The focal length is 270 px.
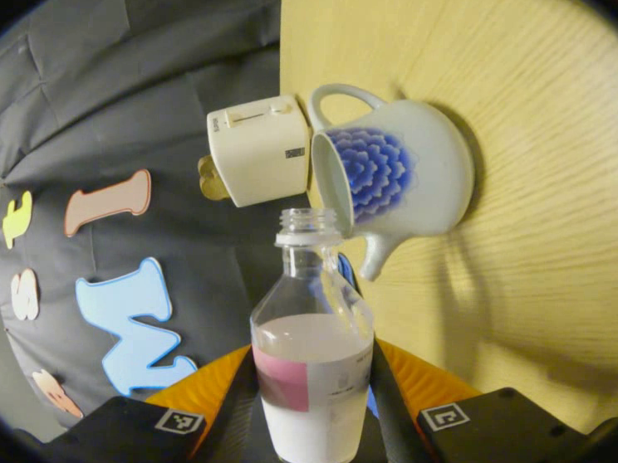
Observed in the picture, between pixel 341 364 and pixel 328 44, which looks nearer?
pixel 341 364

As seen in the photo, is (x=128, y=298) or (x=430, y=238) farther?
(x=128, y=298)

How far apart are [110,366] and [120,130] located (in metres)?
0.74

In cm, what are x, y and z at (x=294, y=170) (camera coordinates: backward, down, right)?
(-48.5, -13.0, -2.7)

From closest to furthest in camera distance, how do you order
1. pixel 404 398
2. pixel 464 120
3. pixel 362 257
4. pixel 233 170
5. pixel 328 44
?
1. pixel 404 398
2. pixel 464 120
3. pixel 328 44
4. pixel 362 257
5. pixel 233 170

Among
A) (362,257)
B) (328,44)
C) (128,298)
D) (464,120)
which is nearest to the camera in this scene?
(464,120)

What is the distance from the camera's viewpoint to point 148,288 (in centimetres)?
52.5

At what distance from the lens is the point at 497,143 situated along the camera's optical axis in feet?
0.29

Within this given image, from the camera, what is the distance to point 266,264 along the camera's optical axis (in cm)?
57.3

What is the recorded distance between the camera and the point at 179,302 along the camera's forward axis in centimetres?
52.5

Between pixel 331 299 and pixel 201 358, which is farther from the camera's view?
pixel 201 358

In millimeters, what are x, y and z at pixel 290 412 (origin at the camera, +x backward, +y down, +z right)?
(-100, 100, -9)

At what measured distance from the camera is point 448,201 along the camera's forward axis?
108 mm

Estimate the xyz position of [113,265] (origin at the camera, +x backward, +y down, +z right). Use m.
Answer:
(-0.529, 0.098, -0.489)

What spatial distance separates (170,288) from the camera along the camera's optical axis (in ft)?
1.75

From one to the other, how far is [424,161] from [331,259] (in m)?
0.06

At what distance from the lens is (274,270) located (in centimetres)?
57.2

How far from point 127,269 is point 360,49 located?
66.4 cm

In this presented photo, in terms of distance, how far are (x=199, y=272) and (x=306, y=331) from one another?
1.679 feet

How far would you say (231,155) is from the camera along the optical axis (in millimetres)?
396

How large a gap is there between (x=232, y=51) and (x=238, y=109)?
0.27m

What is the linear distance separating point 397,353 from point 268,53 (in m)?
0.73

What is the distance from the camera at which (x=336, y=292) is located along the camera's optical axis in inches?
4.52
